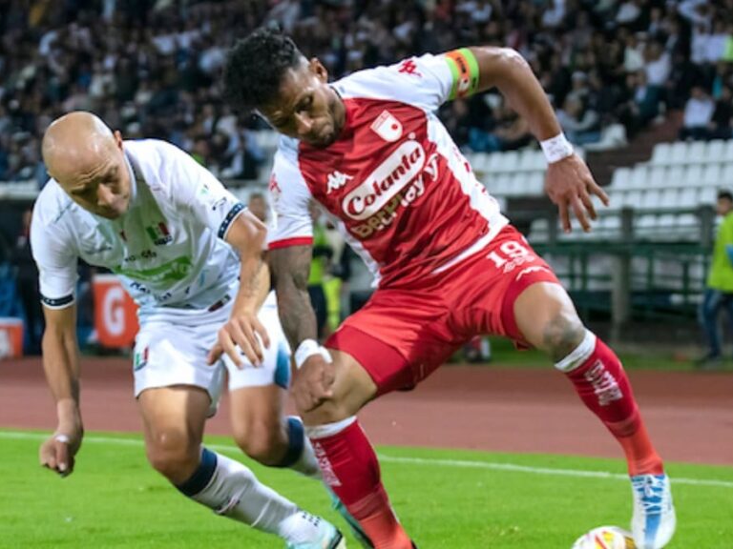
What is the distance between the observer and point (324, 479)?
22.6ft

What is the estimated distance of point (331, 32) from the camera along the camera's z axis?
99.5 ft

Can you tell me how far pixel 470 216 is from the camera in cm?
691

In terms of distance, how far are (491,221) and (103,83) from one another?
2801 cm

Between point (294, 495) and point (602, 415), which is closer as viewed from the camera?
point (602, 415)

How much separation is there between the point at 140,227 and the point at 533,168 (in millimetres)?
18231

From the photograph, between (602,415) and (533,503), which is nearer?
(602,415)

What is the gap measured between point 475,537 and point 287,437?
1180mm

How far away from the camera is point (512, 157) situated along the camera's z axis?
25131 millimetres

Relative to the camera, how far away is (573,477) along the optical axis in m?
10.6

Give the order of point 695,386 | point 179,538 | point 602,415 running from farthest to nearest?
point 695,386 > point 179,538 > point 602,415

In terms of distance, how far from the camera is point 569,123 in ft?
82.0

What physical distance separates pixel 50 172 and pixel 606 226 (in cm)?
1696

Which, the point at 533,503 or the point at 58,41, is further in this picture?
the point at 58,41

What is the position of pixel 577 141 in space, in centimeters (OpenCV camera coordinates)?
(311, -196, 2506)

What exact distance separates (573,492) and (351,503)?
331cm

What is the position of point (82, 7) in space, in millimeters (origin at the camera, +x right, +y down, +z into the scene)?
(-6332, -5971, 37910)

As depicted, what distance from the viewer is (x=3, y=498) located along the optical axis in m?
10.1

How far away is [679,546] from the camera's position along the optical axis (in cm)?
757

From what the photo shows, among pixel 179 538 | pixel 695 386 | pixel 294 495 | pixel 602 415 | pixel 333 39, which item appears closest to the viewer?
pixel 602 415

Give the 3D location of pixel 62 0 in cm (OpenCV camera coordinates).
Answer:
(-687, -621, 3844)

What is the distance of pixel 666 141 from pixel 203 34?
11548 millimetres

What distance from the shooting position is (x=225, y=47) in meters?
32.3
